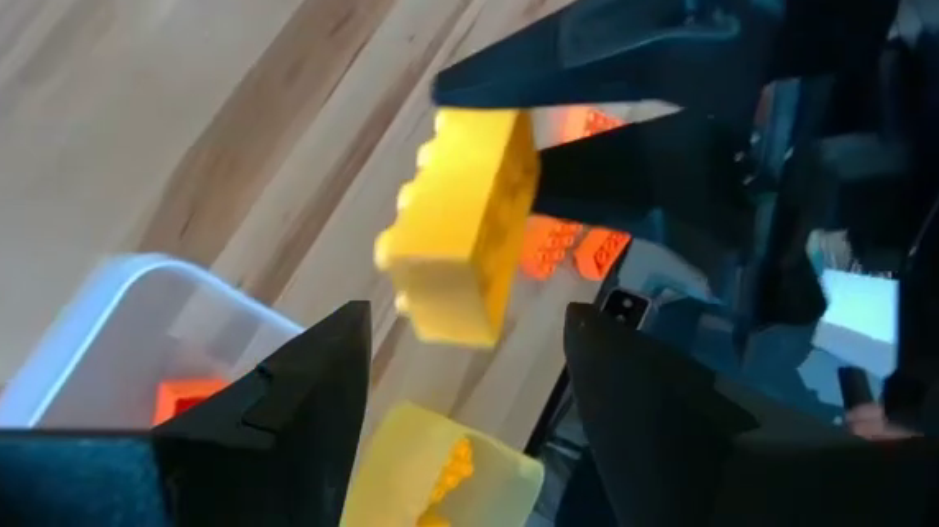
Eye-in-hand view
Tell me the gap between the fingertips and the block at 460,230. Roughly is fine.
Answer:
1 inch
